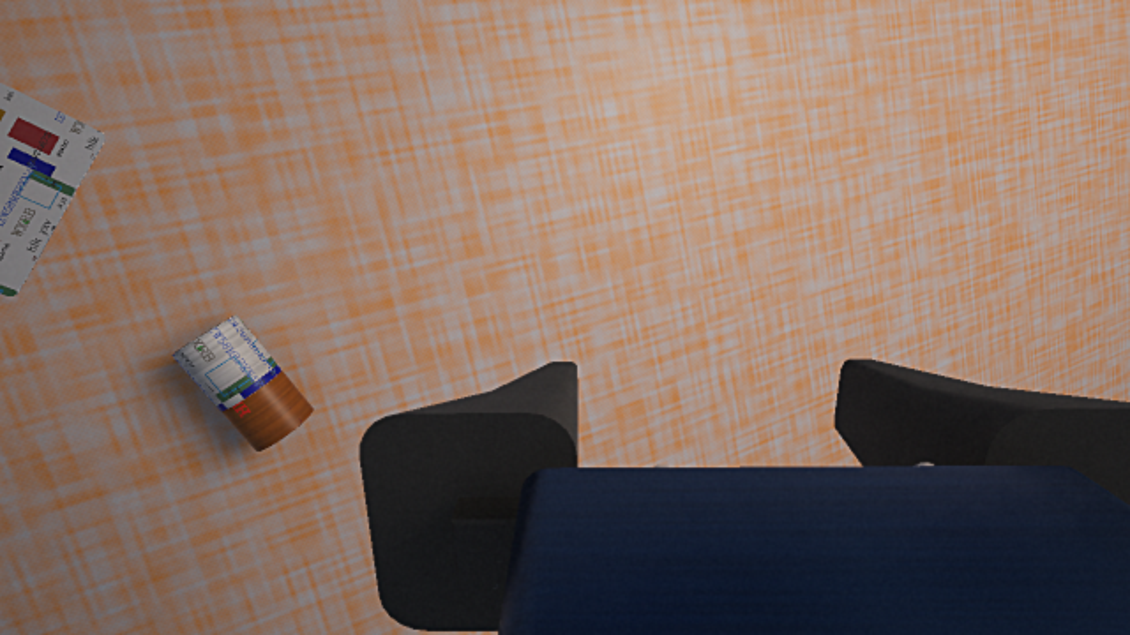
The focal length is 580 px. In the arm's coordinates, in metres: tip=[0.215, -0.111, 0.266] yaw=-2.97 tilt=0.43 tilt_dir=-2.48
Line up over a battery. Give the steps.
Battery: pixel (244, 383)
Going straight down, the gripper lands at: (479, 309)
Error right in the image ≈ -0.119 m
Error up in the image ≈ -0.027 m
Image right, in the arm's axes = (cos(yaw), sin(yaw)) = (cos(-2.97), sin(-2.97)) = (-0.985, -0.171)
Image up, in the arm's axes = (-sin(yaw), cos(yaw)) = (0.171, -0.985)
Move = error right × image right + error up × image up = -0.119 × (-0.985, -0.171) + (-0.027) × (0.171, -0.985) = (0.113, 0.047) m
Target = tip + move = (0.215, -0.111) + (0.113, 0.047) = (0.328, -0.064) m
Length of the move = √(0.113² + 0.047²) = 0.122 m
Lined up to begin with (within 0.02 m)? 0.122 ≥ 0.02, so no
